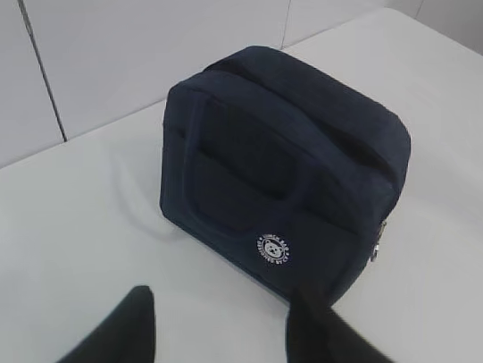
Query: Suppose the bag at (285,164) gets the label 'larger item' and the round white logo gets 'smaller item'. Is that labeling mistaken?
Result: no
Query: If someone subtracted the length of the round white logo from the length of the bag at (285,164) and got a positive number, did they make an error?
Result: no
